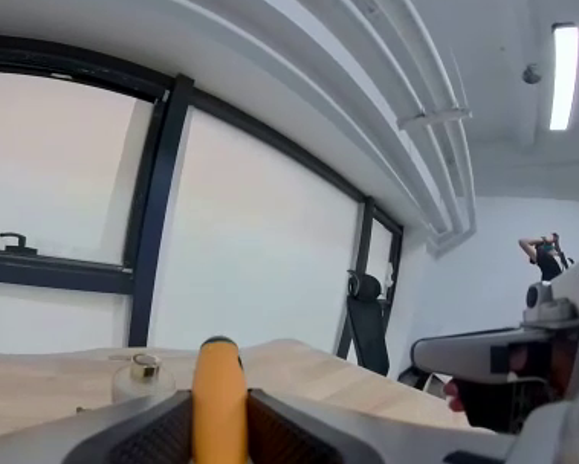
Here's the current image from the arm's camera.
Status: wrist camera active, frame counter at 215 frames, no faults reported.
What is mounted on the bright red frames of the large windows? The window frames are not bright red; they are dark, nearly black, and a dark handle is visible on the left one.
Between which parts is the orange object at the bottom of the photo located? Between the two dark gripper fingers
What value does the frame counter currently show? The frame counter currently shows 215 frames.
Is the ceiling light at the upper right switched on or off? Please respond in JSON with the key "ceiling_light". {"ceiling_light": "on"}
Using depth, how far is the surface at 226,434 from the surface at 150,90? 103.3 cm
